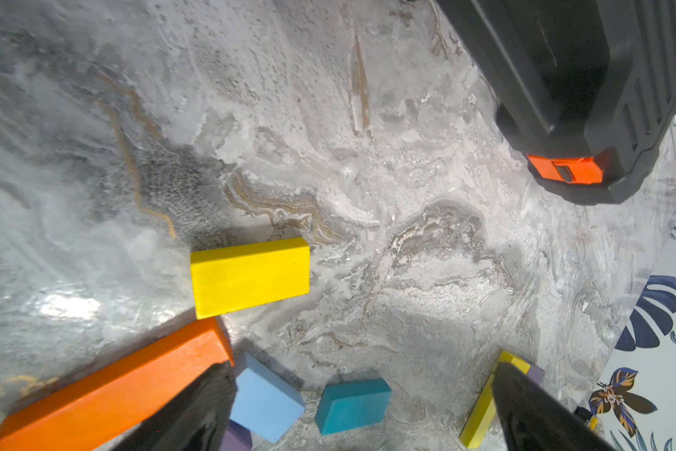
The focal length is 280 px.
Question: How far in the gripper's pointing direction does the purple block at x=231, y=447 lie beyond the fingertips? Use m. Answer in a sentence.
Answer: The gripper's remaining advance to be level with the purple block at x=231, y=447 is 0.030 m.

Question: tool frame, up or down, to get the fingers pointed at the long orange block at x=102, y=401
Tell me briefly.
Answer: It's down.

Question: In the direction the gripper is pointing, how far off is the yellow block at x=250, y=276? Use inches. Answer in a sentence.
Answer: To be level with the yellow block at x=250, y=276, the gripper must still advance 2.3 in.

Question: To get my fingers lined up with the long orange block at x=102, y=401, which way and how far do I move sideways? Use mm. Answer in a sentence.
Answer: Laterally, the long orange block at x=102, y=401 lies away from the gripper tips by 122 mm to the left.

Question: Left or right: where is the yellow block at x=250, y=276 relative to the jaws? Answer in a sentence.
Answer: To line up with the yellow block at x=250, y=276, the gripper must shift left.

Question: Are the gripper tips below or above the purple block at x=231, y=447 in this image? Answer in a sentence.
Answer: In the image, the gripper tips are above the purple block at x=231, y=447.

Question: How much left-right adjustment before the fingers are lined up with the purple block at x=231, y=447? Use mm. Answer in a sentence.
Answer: The off-center distance of the purple block at x=231, y=447 from the gripper centerline is 81 mm to the left.

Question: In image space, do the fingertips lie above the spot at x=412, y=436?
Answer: Yes.

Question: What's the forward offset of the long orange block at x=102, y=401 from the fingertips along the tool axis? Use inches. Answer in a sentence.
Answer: The forward distance from the fingertips along the approach axis to the long orange block at x=102, y=401 is 0.7 in.

